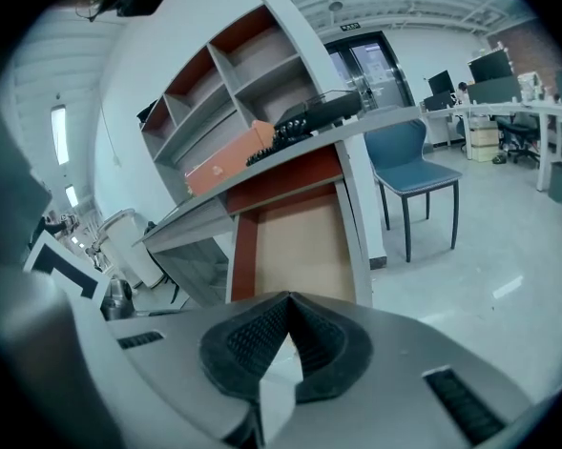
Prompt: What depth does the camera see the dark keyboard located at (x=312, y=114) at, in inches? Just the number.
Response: 5.8

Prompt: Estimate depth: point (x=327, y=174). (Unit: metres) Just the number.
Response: 0.173

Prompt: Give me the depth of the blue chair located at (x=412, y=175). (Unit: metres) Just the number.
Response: 0.552

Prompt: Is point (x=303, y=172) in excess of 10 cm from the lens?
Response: Yes

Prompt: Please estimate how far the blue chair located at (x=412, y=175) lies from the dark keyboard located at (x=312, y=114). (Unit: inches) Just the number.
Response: 30.4

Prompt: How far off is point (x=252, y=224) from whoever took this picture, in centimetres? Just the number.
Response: 28.5

